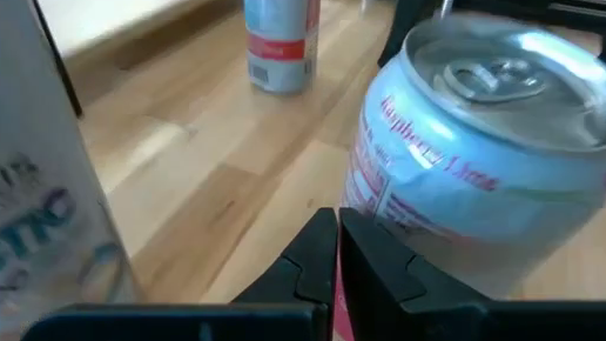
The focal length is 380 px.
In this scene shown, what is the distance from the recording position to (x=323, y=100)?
309 mm

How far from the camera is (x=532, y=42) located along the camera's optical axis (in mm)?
102

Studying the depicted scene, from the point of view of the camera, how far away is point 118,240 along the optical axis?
140 mm

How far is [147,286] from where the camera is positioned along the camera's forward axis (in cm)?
18.1

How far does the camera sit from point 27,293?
0.109 meters

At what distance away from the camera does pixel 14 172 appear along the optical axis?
3.56 inches

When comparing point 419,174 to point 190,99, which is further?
point 190,99

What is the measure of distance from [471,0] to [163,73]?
0.394m

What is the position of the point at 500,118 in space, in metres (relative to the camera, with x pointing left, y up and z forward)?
(-0.045, 0.012, 0.085)

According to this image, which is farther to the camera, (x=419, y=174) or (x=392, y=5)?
(x=392, y=5)

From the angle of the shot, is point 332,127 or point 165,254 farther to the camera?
point 332,127

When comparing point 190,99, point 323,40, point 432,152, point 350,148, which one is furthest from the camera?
point 323,40

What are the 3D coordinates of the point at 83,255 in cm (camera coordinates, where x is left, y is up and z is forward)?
(6.9, -2.7, 11.9)

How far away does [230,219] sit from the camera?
21.3 cm

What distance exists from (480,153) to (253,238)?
0.473 ft

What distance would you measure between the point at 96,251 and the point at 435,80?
116 millimetres

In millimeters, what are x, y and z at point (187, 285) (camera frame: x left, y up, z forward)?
(55, -54, 182)

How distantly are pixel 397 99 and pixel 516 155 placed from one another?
1.14 inches

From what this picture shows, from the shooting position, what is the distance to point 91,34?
27.7cm

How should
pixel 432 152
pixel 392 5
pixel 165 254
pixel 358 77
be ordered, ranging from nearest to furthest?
pixel 432 152
pixel 165 254
pixel 358 77
pixel 392 5

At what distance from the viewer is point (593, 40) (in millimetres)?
430

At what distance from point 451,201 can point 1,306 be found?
12.4 cm

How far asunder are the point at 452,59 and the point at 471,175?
3.6cm
